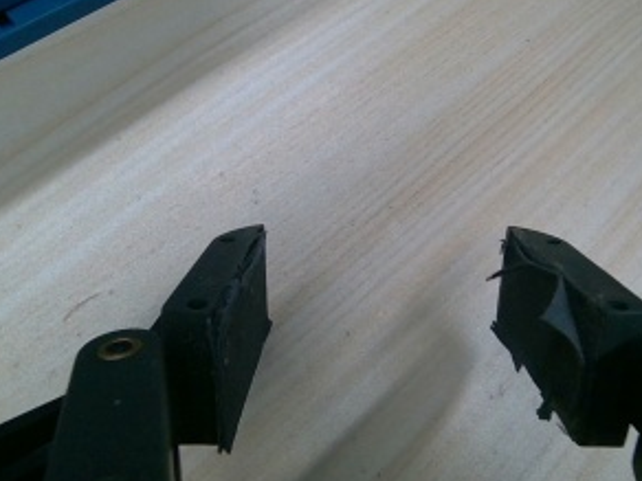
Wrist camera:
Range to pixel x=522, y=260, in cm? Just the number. 8.6
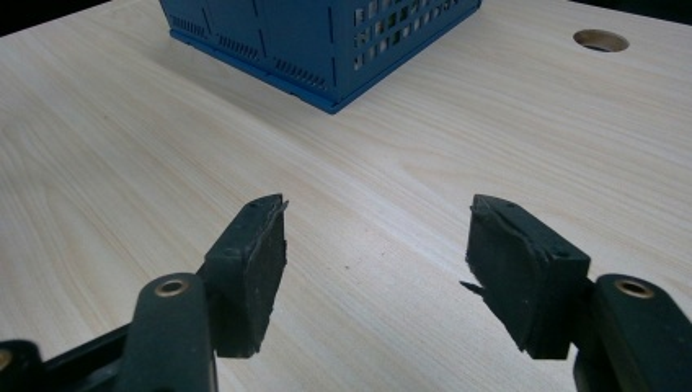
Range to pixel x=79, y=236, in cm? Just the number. 22.1
